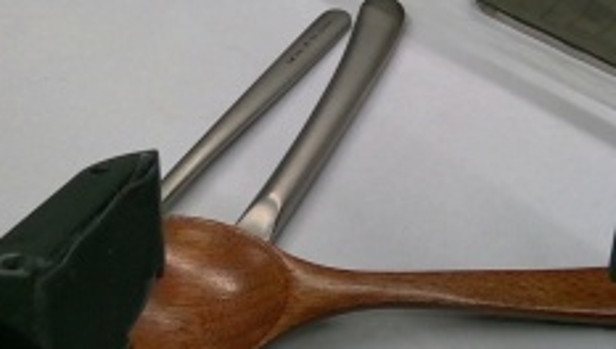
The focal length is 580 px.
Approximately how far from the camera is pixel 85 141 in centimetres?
19.0

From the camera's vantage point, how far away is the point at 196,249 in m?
0.138

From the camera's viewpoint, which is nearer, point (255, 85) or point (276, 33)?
point (255, 85)

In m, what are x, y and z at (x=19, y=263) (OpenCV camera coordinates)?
(-0.032, 0.010, 0.065)

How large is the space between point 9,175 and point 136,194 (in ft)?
0.394

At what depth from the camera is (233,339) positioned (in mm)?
128

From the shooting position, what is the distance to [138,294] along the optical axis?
0.088m

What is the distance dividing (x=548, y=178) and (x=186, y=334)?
0.108 meters

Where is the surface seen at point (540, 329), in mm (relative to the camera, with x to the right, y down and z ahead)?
(56, 37, 138)

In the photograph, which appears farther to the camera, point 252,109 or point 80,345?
point 252,109

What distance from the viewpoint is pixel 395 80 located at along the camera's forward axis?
0.197 metres

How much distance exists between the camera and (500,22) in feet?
0.695

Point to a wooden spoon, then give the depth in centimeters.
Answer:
(300, 289), 13.4 centimeters

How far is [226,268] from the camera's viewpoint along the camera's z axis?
135 mm

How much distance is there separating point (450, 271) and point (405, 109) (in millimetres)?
67

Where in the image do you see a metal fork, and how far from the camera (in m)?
(281, 85), 0.195 m

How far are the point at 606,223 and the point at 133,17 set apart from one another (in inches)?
7.39

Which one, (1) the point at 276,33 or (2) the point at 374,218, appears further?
(1) the point at 276,33

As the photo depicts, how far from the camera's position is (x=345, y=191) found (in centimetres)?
16.9
